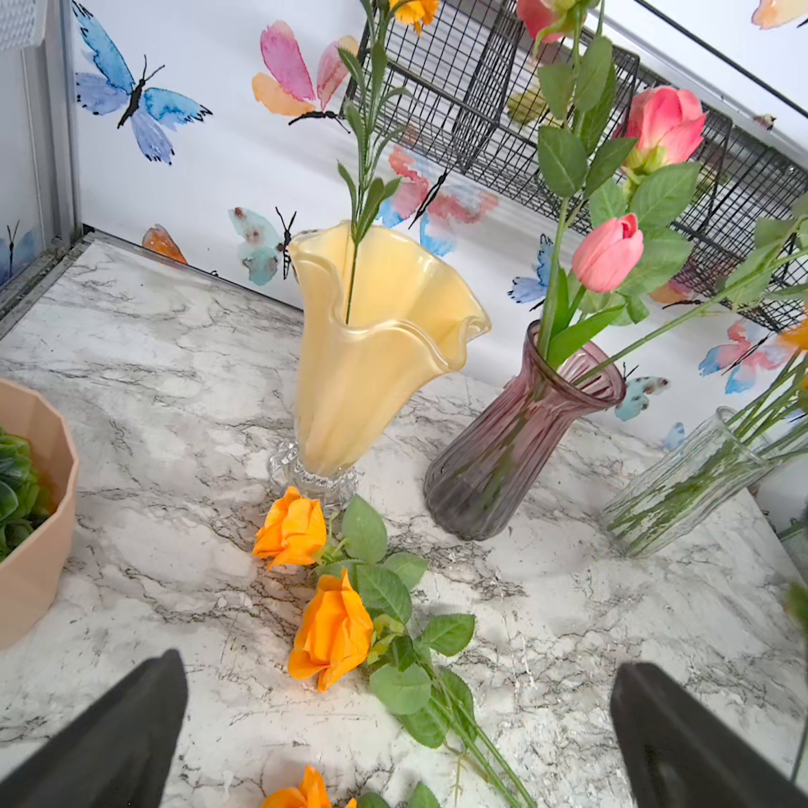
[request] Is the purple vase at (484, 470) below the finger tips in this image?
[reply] No
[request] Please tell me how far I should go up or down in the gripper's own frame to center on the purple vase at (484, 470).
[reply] Down 15.3 cm
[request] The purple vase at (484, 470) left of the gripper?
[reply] No
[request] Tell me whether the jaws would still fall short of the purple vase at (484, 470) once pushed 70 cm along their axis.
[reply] No
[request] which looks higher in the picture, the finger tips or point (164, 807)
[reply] The finger tips
